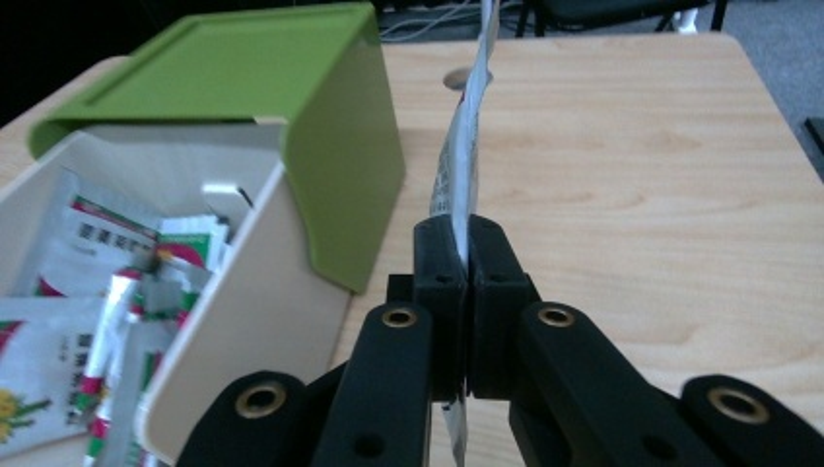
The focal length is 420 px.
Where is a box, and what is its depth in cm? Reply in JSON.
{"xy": [243, 104], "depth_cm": 18.7}
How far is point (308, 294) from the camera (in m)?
0.20
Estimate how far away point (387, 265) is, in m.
0.28
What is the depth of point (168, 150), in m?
0.22
